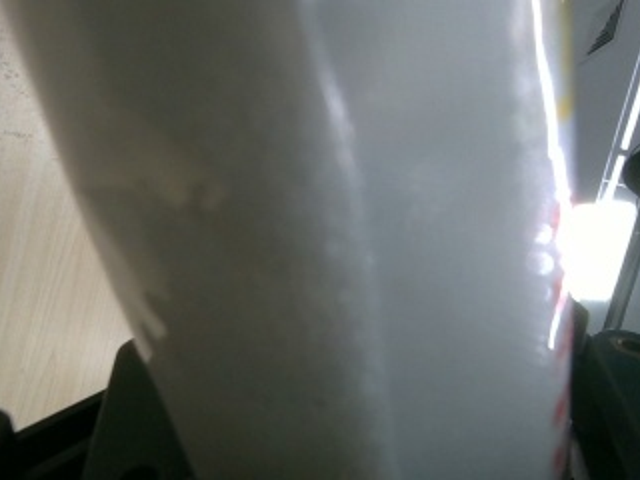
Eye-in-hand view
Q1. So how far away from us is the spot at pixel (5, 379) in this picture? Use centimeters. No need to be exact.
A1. 24

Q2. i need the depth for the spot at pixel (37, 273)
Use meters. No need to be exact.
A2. 0.24

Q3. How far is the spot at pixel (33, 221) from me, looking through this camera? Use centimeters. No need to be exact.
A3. 23

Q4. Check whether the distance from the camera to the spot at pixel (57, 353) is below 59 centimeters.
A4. yes

